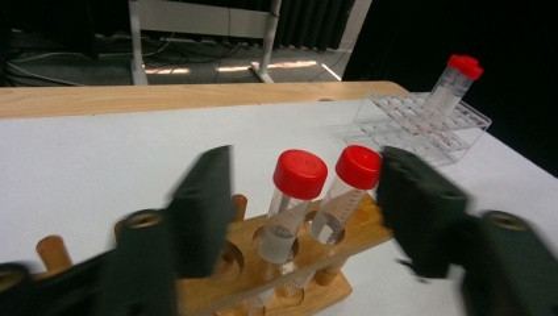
**How wide does the red cap at (300,169) measure?
a: 3 centimeters
b: 2 centimeters**
b

**distance from camera to the red cap at (300,169)?
a: 53 centimeters
b: 19 centimeters
c: 31 centimeters
d: 11 centimeters**
d

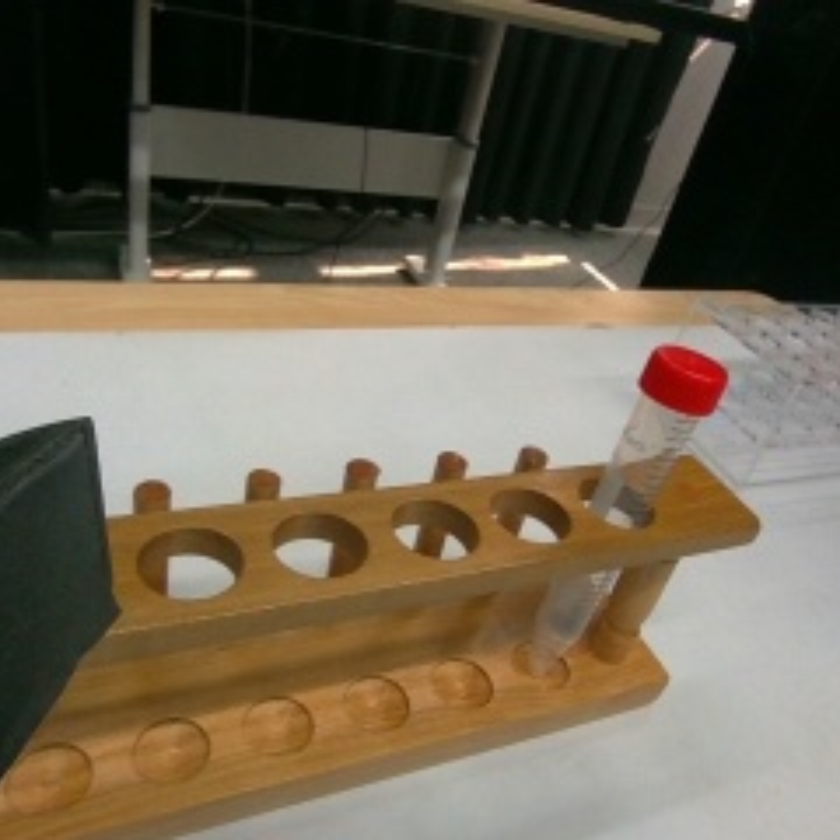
**distance from camera to the red cap at (680,379)?
a: 9 centimeters
b: 19 centimeters
c: 2 centimeters
d: 5 centimeters**
b

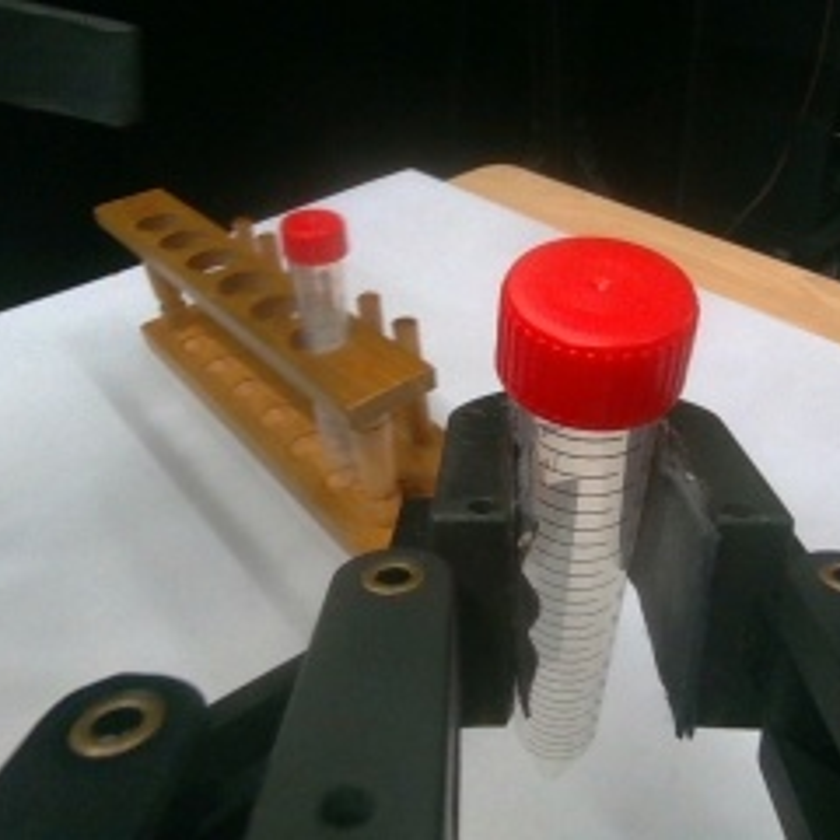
**distance from camera to the red cap at (600,306)?
a: 6 centimeters
b: 30 centimeters
c: 14 centimeters**
a

